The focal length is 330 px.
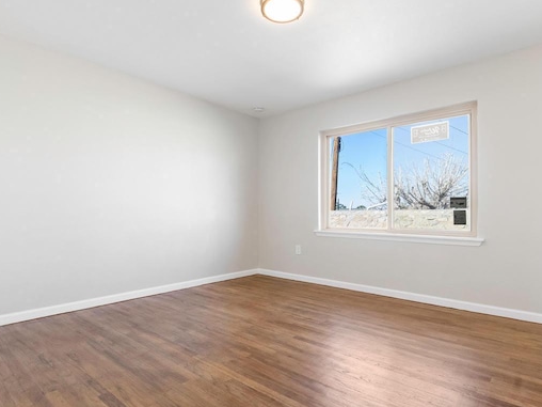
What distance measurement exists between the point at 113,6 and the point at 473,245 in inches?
149

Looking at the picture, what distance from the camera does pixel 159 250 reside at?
4.02 metres

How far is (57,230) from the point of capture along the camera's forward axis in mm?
3194

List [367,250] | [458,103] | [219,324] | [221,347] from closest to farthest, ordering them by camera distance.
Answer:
[221,347], [219,324], [458,103], [367,250]

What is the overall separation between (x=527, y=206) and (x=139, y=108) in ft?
13.5

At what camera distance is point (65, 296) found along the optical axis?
324 cm

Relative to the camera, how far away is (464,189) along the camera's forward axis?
3.47 meters

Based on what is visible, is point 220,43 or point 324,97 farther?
point 324,97

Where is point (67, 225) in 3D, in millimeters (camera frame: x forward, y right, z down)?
(3265, -2005, 224)

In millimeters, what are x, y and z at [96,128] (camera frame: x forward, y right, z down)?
(3496, -1833, -782)

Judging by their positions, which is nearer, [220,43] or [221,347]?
[221,347]

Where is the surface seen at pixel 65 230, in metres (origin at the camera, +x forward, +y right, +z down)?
(3.25, -2.02, 0.26)

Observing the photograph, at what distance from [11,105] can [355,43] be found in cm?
311

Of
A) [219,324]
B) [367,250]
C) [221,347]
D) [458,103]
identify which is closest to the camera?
[221,347]

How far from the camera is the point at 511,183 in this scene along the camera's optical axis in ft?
10.0

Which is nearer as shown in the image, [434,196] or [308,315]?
[308,315]

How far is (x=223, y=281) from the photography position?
467 cm

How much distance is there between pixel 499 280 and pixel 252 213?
3.32 meters

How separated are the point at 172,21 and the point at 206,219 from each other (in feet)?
8.26

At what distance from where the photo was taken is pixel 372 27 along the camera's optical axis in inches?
107

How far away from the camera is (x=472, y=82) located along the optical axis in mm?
3308

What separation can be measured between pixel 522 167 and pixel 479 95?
0.81 m

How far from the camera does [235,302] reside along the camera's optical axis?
11.7 feet
